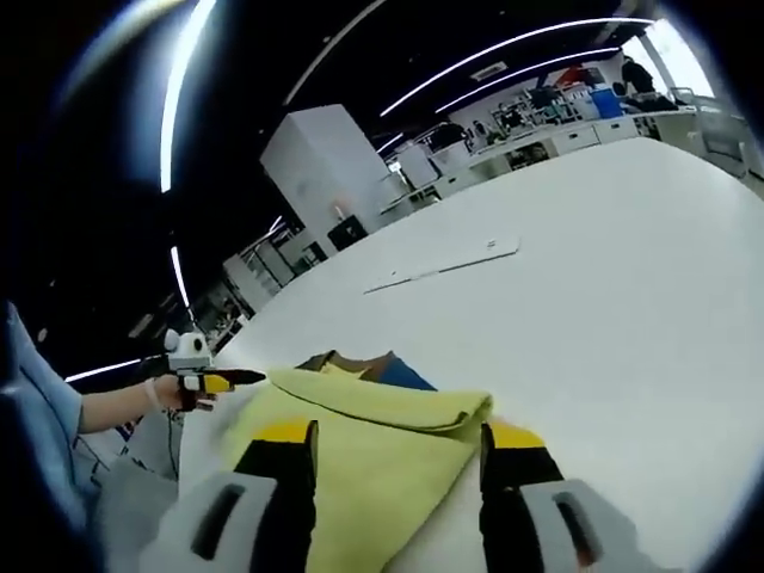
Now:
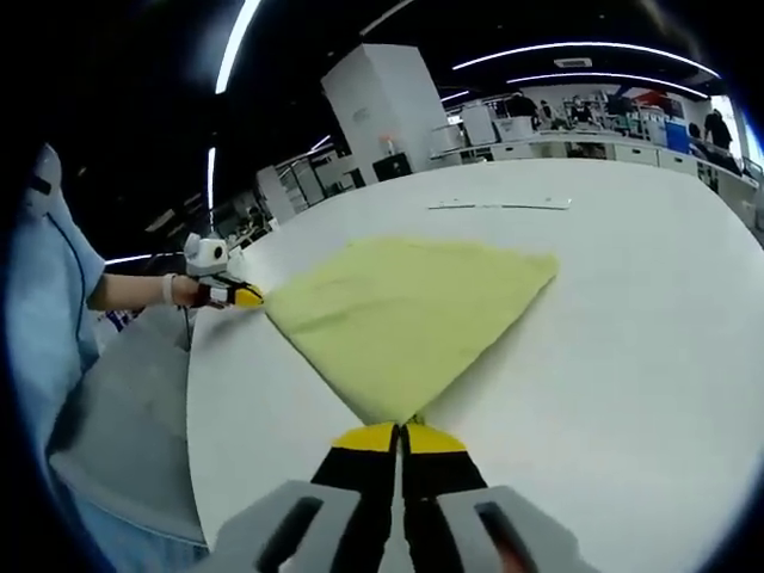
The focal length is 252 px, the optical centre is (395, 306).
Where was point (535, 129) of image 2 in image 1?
[471, 152]
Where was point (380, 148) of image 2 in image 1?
[330, 216]
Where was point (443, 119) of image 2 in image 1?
[384, 170]
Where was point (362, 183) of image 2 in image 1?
[323, 255]
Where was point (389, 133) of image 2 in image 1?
[335, 198]
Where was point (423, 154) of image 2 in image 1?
[372, 211]
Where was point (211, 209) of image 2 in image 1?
[188, 306]
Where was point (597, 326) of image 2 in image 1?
hidden
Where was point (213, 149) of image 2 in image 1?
[174, 249]
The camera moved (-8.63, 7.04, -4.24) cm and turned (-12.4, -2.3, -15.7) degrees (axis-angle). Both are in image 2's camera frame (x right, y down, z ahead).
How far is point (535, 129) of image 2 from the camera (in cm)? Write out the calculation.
Match in image 1: (471, 152)
Lens distortion: too large to triangulate
Depth by eye ≈ 170.8 cm
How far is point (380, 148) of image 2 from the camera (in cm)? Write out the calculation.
Match in image 1: (330, 216)
Lens distortion: too large to triangulate
Depth by eye ≈ 259.8 cm
